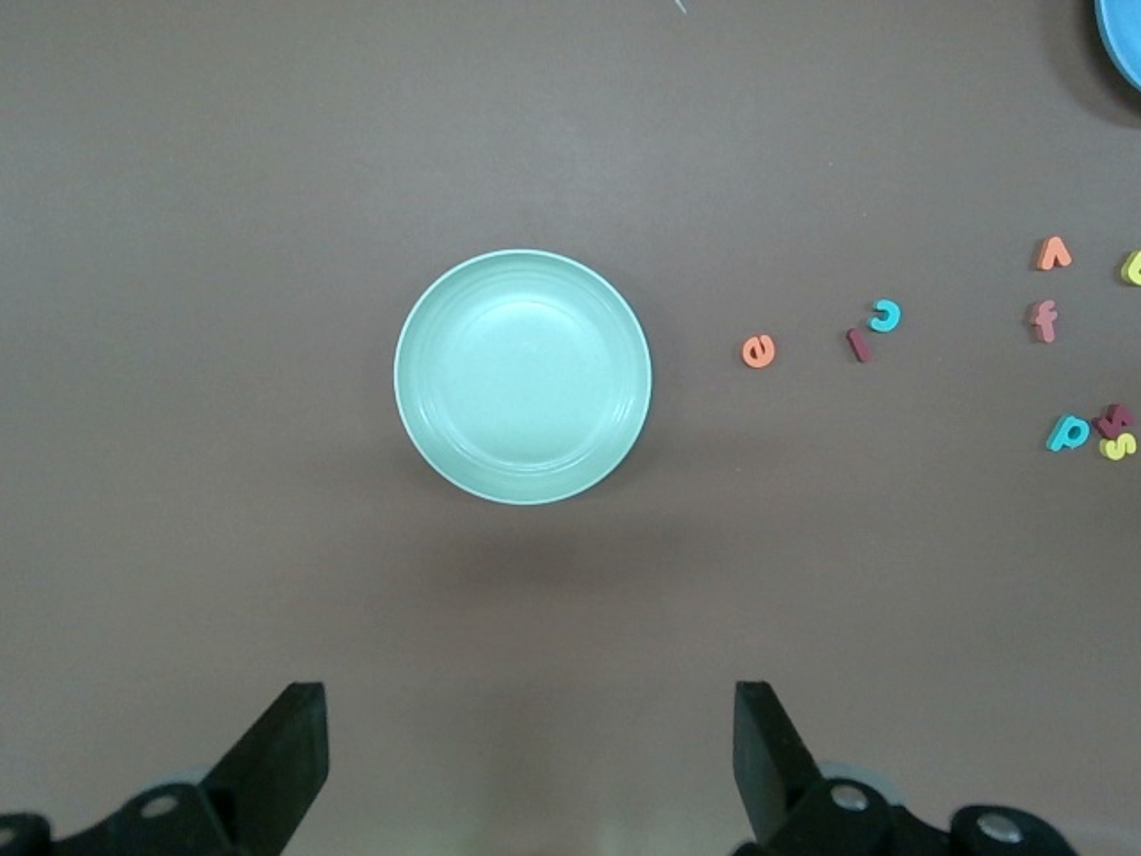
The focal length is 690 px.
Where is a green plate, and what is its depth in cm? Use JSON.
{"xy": [521, 375], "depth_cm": 54.9}
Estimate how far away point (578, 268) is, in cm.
51.4
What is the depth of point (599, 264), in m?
0.54
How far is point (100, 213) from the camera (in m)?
0.52
